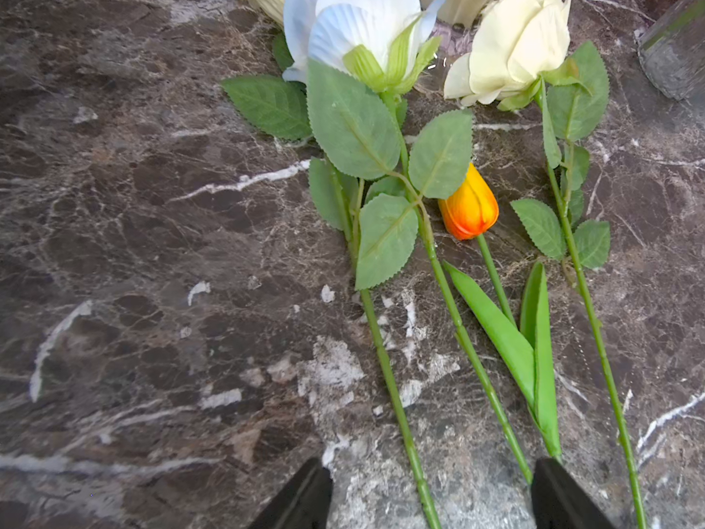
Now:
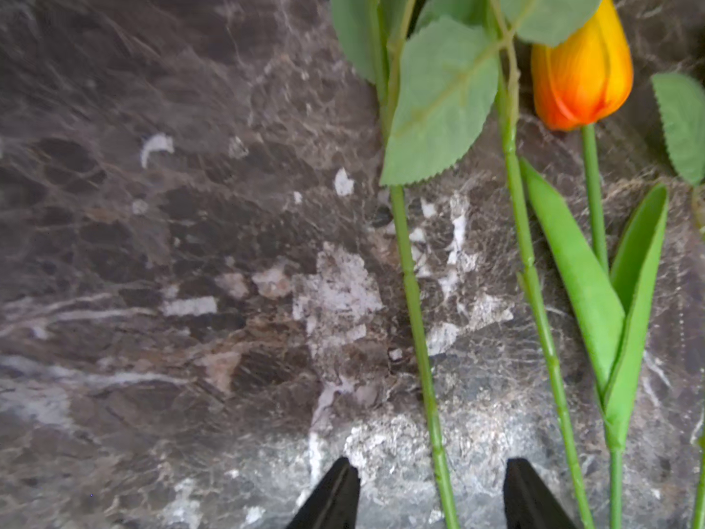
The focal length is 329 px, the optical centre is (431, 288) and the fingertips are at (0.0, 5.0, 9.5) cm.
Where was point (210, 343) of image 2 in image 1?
[236, 425]
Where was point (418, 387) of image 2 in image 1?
[399, 434]
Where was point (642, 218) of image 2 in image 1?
[532, 284]
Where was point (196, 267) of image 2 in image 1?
[226, 368]
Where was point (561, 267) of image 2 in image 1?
[483, 324]
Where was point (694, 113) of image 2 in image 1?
[543, 217]
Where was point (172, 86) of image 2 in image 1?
[210, 251]
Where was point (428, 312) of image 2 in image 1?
[397, 374]
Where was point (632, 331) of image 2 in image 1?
[540, 359]
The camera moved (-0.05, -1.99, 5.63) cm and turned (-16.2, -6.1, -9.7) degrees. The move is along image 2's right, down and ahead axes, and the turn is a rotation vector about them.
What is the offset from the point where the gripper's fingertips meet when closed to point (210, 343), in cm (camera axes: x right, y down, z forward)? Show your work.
In image 1: (236, 425)
Lens distortion: small
With the camera's turn undone = (236, 425) rotated by (16.2, 6.1, 9.7) degrees = (280, 293)
Parallax in x = 280 - 210 = 70 px
Pixels from centre = 280 - 431 = -151 px
Depth = (focal length * move right - pixels from centre * move ahead) / parallax = (329 * (-0.05) - (-151) * 5.63) / 70 = (-16.45 - (-850.13)) / 70 = 833.68 / 70 = 11.9 cm
Right of the camera ≈ -8.0 cm
Down from the camera ≈ 1.8 cm
From the fingertips = (right, down, depth) - fingertips = (-8.0, 1.8, 11.9) - (0.0, 5.0, 9.5) = (-8.0, -3.2, 2.4) cm
Between the fingers? no
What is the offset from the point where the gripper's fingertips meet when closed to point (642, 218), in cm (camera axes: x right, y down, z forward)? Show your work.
In image 1: (532, 284)
Lens distortion: small
With the camera's turn undone = (532, 284) rotated by (16.2, 6.1, 9.7) degrees = (584, 208)
Parallax in x = 584 - 642 = -58 px
Pixels from centre = 584 - 431 = 153 px
Depth = (focal length * move right - pixels from centre * move ahead) / parallax = (329 * (-0.05) - 153 * 5.63) / (-58) = (-16.45 - 861.39) / (-58) = -877.84 / (-58) = 15.1 cm
Right of the camera = (x - centre x) * depth / focal length = (642 - 431) * 15.1 / 329 = 9.7 cm
Down from the camera = (y - centre y) * depth / focal length = (218 - 288) * 15.1 / 329 = -3.2 cm
From the fingertips = (right, down, depth) - fingertips = (9.7, -3.2, 15.1) - (0.0, 5.0, 9.5) = (9.7, -8.2, 5.6) cm
Between the fingers? no
